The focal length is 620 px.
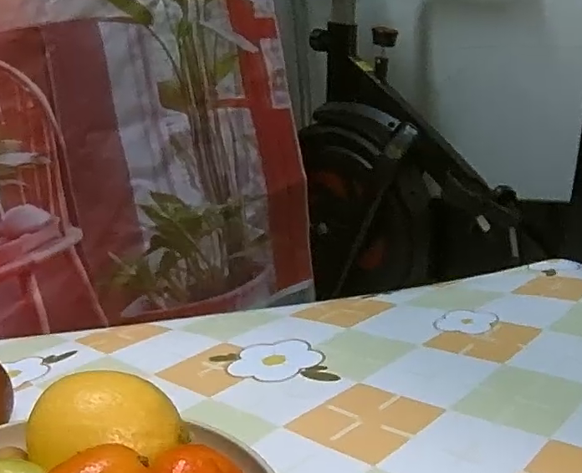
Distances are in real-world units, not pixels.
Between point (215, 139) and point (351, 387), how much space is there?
2.991 ft

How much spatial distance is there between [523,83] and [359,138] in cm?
39.2

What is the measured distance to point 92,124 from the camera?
1006mm

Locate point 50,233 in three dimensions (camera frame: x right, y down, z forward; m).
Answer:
(-0.389, -0.011, 0.970)

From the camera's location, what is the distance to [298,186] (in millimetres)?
1304

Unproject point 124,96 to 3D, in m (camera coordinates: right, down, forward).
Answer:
(-0.278, -0.249, 1.040)

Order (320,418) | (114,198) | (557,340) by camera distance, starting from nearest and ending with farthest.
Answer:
(320,418), (557,340), (114,198)

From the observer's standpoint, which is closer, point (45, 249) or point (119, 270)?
point (45, 249)

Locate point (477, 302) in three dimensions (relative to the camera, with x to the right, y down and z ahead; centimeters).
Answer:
(12.7, 4.1, 41.0)

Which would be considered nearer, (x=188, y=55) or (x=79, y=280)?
(x=79, y=280)

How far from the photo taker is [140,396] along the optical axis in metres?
0.219

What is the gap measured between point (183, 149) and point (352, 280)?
498 mm

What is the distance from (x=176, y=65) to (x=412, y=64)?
643 millimetres

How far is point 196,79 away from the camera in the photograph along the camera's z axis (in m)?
1.132

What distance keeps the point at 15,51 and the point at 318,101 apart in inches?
27.03

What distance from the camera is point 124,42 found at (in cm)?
103.0

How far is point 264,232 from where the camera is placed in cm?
126.1

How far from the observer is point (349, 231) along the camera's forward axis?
4.422 feet

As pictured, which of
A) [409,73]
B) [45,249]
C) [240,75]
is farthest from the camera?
[409,73]

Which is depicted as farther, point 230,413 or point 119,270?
point 119,270

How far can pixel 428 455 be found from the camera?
24.5cm

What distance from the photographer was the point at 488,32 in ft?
4.266

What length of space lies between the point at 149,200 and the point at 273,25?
45.2 centimetres
